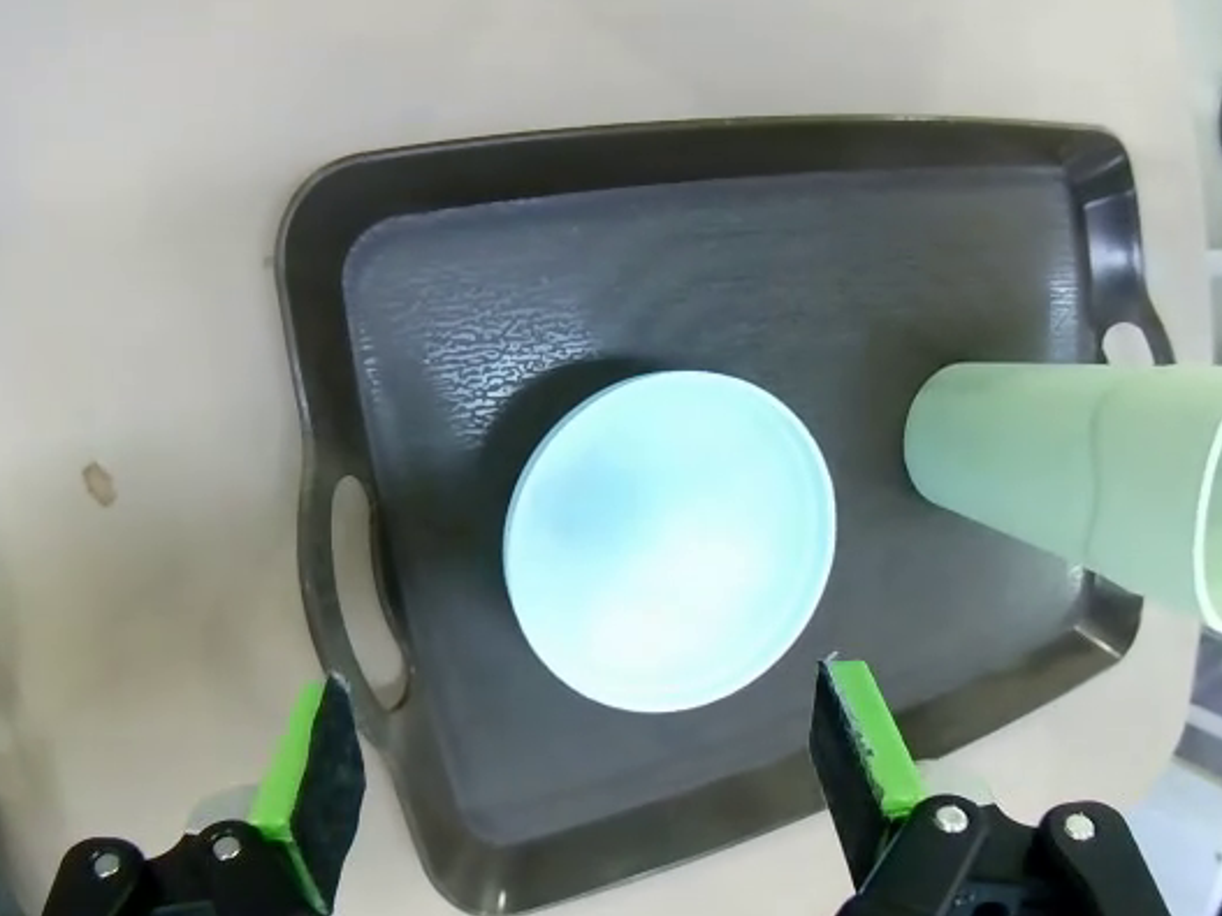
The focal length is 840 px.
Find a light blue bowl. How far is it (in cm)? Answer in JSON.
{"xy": [668, 539], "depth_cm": 26.5}
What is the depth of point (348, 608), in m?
0.286
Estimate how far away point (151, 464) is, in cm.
25.3
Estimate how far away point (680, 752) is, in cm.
34.2
